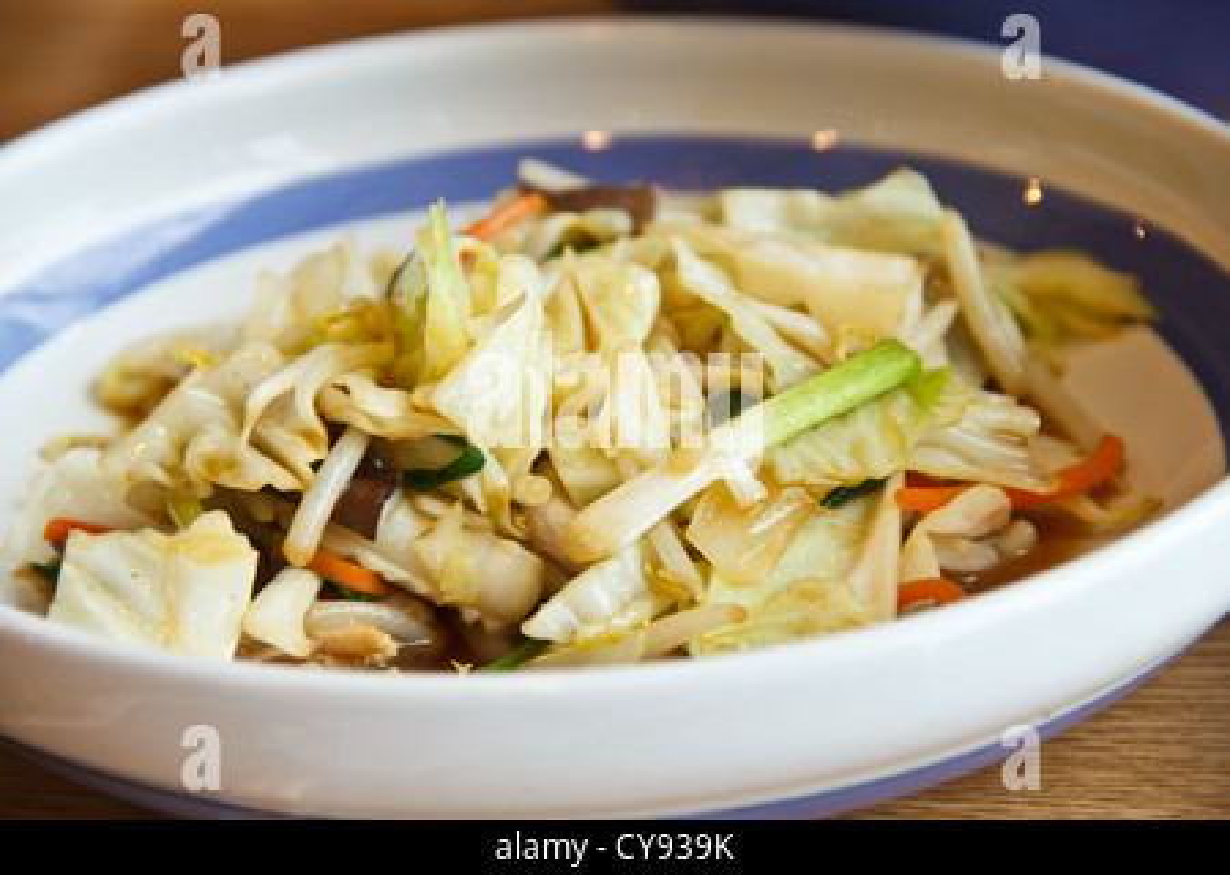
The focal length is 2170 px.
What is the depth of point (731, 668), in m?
0.27
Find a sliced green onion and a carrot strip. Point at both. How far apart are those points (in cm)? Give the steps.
Sliced green onion: pixel (736, 449), depth ≈ 33.8 cm
Carrot strip: pixel (1023, 499), depth ≈ 36.0 cm
Offset across the image ≈ 5.0 cm
Depth offset = 36.0 - 33.8 = 2.2 cm
Straight-line distance = √(offset across the image² + depth offset²) = √(5.0² + 2.2²) = 5.5 cm
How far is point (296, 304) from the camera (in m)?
0.39
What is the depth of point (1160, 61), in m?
0.44
